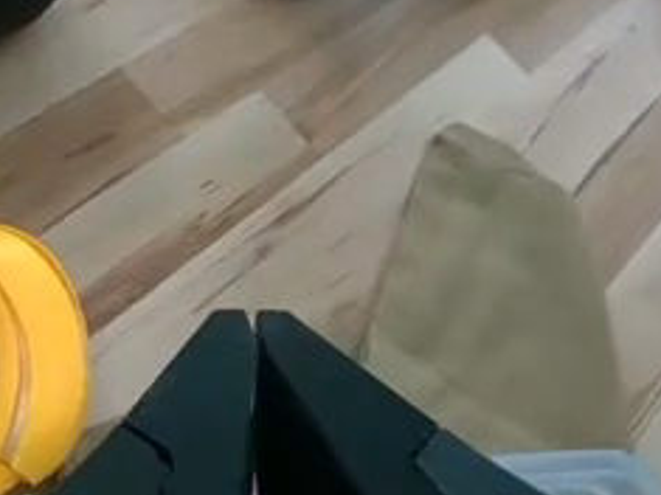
The photo places the banana at 26,355 at a depth of 29.3 centimetres.
Of the pair the spot at 533,192 and the spot at 15,487, the one farther out is the spot at 533,192.
The depth at the spot at 659,352 is 46.3 centimetres.
Checking the spot at 32,1 against the spot at 274,178, the one with less depth is the spot at 32,1.
